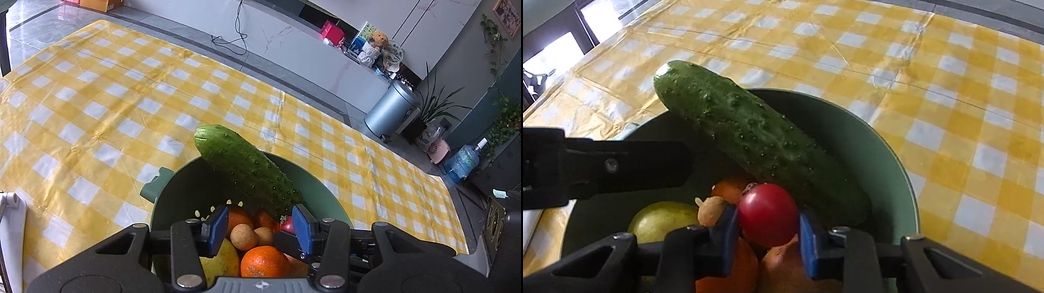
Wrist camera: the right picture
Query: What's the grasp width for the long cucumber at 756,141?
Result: 3.7 cm
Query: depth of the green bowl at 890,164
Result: About 16.5 cm.
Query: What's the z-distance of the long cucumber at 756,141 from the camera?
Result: I'd say 17.7 cm.
